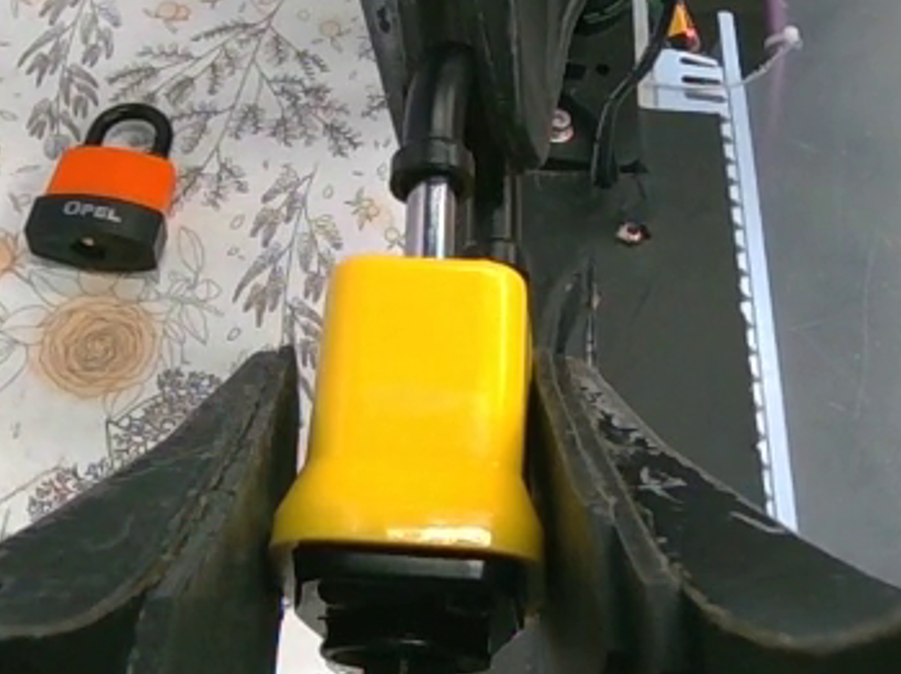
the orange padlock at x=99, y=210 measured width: 4.2 centimeters
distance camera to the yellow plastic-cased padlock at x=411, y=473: 11.0 centimeters
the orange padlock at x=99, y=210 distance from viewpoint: 38.4 centimeters
